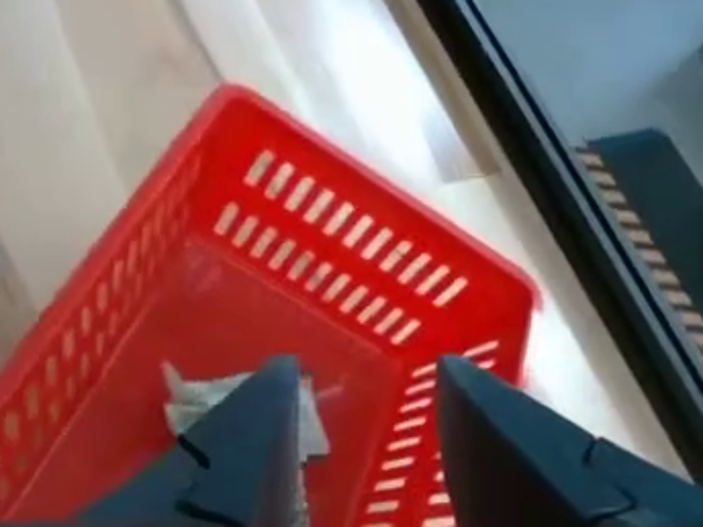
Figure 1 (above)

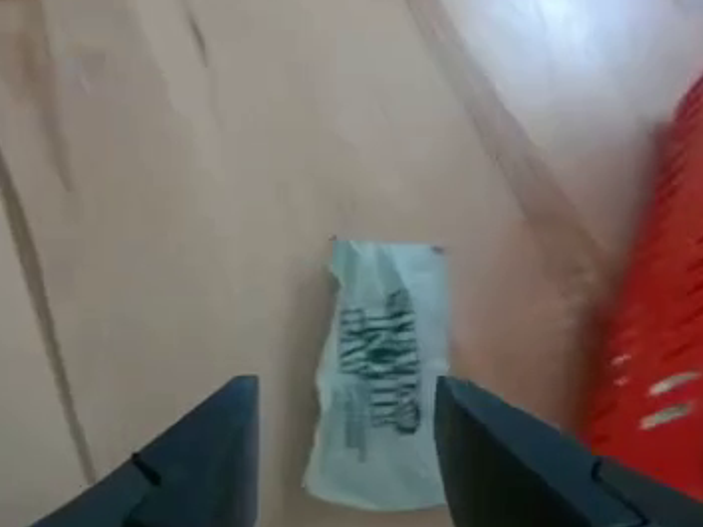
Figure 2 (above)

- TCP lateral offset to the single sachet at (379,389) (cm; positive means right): 0.6
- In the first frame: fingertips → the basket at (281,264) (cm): 11.5
